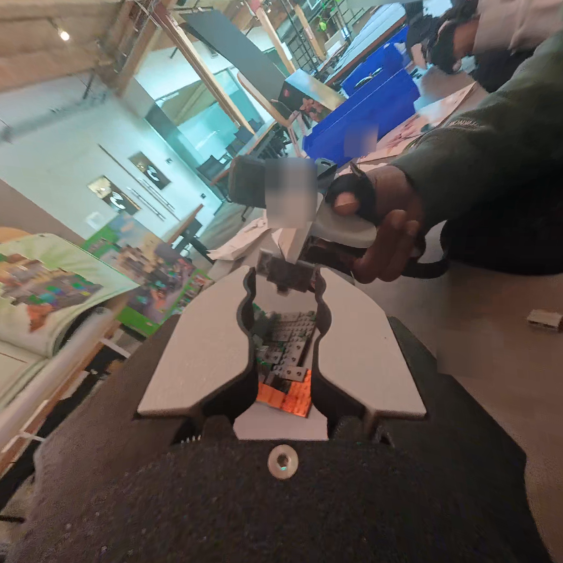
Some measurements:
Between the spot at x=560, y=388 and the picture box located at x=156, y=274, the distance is 645 mm.
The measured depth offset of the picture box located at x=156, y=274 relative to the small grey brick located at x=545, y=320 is 426 mm.
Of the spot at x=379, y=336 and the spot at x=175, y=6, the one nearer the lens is the spot at x=379, y=336.
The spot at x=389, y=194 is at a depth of 218 mm.
